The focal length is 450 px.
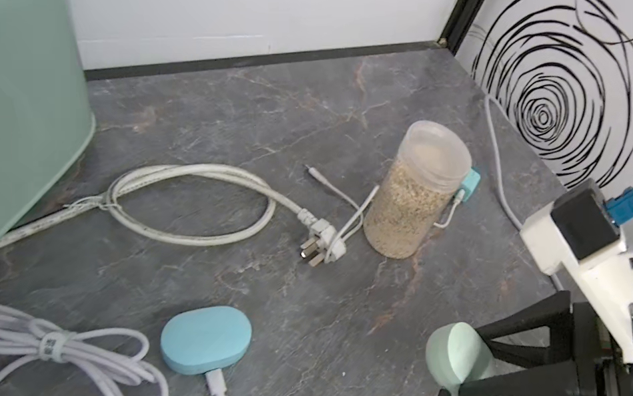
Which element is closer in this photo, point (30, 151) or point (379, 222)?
point (30, 151)

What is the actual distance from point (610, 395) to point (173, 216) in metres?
0.367

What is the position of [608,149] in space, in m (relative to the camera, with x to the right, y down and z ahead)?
(0.449, -0.076, 0.623)

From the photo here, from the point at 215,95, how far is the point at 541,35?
497mm

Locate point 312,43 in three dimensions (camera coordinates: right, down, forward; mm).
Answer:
(4, -193, 667)

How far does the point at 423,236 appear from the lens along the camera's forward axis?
0.446m

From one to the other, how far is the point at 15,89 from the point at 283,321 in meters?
0.221

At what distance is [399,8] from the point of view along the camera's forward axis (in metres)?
0.706

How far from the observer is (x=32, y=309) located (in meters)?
0.359

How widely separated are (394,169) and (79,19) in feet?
1.046

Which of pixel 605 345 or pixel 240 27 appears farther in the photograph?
pixel 240 27

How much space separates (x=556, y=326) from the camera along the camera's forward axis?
272mm

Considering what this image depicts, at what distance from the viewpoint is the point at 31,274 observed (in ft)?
1.227

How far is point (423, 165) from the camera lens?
1.238 ft

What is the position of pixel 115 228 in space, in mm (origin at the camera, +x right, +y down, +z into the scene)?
(-152, 27, 413)

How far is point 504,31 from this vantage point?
2.408ft

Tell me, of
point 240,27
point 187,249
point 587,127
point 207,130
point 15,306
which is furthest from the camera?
point 587,127

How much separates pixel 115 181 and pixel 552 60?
617 mm

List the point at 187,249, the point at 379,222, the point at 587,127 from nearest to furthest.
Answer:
the point at 187,249
the point at 379,222
the point at 587,127

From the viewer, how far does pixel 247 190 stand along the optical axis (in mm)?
470

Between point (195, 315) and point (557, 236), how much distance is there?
0.260 metres

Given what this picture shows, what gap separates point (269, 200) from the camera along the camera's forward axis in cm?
46.4

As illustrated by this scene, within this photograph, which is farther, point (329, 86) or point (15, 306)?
point (329, 86)
